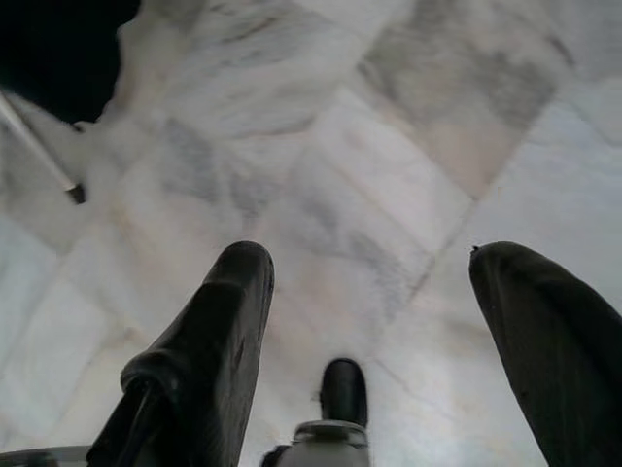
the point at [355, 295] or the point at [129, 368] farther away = the point at [355, 295]
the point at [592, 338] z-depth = 6.1 centimetres
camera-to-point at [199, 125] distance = 77.5 centimetres
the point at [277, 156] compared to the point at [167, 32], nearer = the point at [277, 156]
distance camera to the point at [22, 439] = 67.8 centimetres
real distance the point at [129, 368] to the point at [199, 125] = 77.3 centimetres
